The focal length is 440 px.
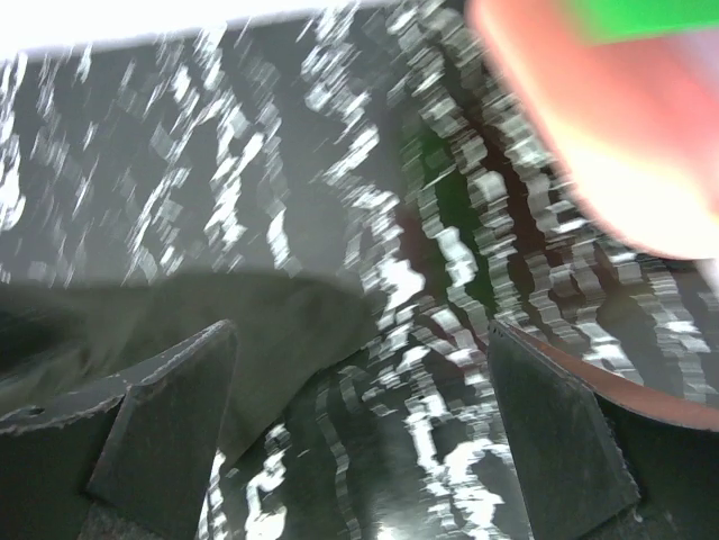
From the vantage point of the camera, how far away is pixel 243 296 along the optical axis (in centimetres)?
34.9

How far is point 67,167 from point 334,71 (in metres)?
0.27

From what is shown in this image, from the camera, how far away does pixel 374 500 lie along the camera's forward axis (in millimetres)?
291

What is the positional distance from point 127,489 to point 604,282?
1.220 ft

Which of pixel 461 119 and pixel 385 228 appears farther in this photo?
pixel 461 119

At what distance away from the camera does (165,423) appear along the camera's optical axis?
0.10m

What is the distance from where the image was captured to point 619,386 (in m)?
0.09

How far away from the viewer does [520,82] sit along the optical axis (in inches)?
16.96

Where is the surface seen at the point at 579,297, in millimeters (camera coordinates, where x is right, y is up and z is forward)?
(174, -18, 355)

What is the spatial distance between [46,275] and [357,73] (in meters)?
0.34

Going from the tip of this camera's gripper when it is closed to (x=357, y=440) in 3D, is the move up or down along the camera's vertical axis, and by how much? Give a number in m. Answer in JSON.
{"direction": "down", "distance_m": 0.096}

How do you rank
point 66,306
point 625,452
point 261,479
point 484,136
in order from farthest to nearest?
point 484,136 → point 66,306 → point 261,479 → point 625,452

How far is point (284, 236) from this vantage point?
373mm

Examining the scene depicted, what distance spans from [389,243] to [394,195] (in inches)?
1.95

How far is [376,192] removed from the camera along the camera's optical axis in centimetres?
39.4

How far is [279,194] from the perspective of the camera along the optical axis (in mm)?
391

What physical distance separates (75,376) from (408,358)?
9.68 inches

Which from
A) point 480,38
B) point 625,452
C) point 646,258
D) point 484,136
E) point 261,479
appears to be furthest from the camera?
point 480,38

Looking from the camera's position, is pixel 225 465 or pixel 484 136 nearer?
pixel 225 465

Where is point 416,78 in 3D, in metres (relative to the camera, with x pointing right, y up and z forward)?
(0.054, 0.204, 0.455)

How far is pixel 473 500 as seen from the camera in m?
0.29

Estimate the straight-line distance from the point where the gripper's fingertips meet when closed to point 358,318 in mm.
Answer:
195

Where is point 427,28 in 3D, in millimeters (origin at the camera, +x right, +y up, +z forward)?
(71, 274, 487)

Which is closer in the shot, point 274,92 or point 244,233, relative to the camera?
point 244,233

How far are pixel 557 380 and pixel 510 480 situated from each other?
9.45 inches

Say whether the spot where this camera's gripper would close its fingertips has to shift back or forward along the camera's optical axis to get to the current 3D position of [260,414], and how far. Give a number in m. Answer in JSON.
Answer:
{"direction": "forward", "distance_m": 0.163}

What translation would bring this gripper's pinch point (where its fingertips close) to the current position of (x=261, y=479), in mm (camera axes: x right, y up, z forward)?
(-67, -118, 145)
